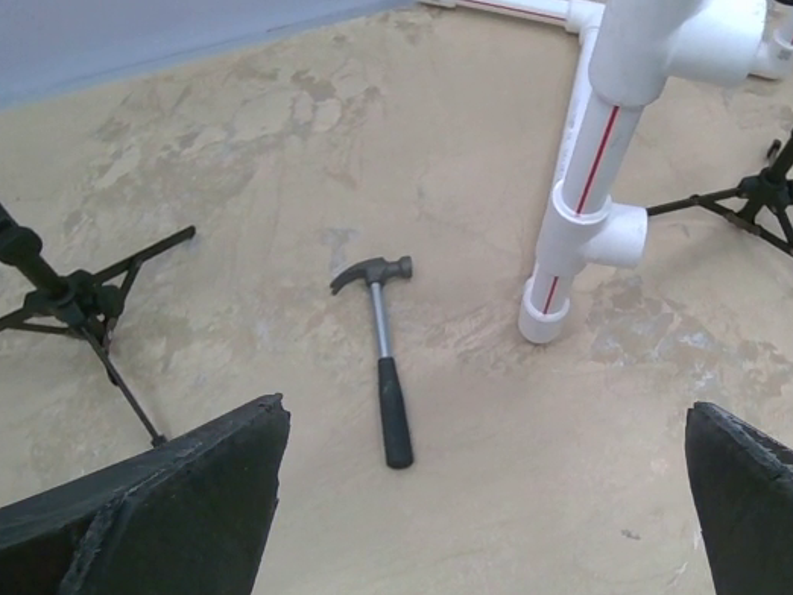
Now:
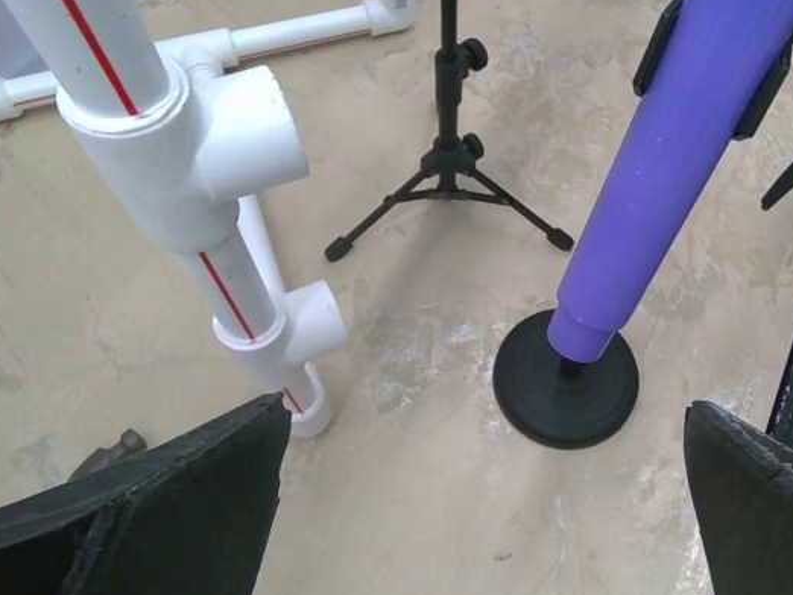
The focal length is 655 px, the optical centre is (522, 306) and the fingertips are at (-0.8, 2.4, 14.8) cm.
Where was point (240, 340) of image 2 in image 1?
[569, 210]
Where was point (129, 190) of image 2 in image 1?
[622, 25]
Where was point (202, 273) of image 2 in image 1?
[598, 129]
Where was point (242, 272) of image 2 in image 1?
[623, 146]
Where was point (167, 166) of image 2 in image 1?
[663, 19]
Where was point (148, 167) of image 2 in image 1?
[652, 11]
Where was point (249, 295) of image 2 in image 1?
[610, 172]
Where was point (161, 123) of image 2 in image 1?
out of view
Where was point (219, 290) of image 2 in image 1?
[596, 152]
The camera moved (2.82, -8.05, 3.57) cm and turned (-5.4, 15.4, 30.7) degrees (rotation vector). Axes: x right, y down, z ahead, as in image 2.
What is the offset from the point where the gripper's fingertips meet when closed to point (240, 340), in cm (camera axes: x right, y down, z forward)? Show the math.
Match in image 1: (569, 210)
Lens distortion: small
Corrected for the turn = (569, 210) rotated by (5.4, -15.4, -30.7) degrees = (323, 182)
Parallax in y = 182 - 340 = -158 px
Pixels from centre = 182 - 306 = -124 px
Depth = (focal length * move down - pixels from centre * move ahead) / parallax = (655 * (-8.05) - (-124) * 3.57) / (-158) = (-5272.75 - (-442.68)) / (-158) = -4830.07 / (-158) = 30.6 cm
Right of the camera = (x - centre x) * depth / focal length = (240 - 522) * 30.6 / 655 = -13.2 cm
Down from the camera = (y - centre y) * depth / focal length = (340 - 306) * 30.6 / 655 = 1.6 cm
From the fingertips = (right, down, depth) - fingertips = (-13.2, 1.6, 30.6) - (-0.8, 2.4, 14.8) = (-12.4, -0.8, 15.8) cm
Between the fingers? no
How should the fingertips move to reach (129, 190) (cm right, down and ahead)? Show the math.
Match in image 1: (622, 25)
Lens distortion: small
Corrected for the turn = (622, 25) rotated by (5.4, -15.4, -30.7) degrees = (267, -22)
Parallax in y = -22 - 190 = -212 px
Pixels from centre = -22 - 306 = -328 px
Depth = (focal length * move down - pixels from centre * move ahead) / parallax = (655 * (-8.05) - (-328) * 3.57) / (-212) = (-5272.75 - (-1170.96)) / (-212) = -4101.79 / (-212) = 19.3 cm
Right of the camera = (x - centre x) * depth / focal length = (129 - 522) * 19.3 / 655 = -11.6 cm
Down from the camera = (y - centre y) * depth / focal length = (190 - 306) * 19.3 / 655 = -3.4 cm
From the fingertips = (right, down, depth) - fingertips = (-11.6, -3.4, 19.3) - (-0.8, 2.4, 14.8) = (-10.8, -5.8, 4.5) cm
Between the fingers? no
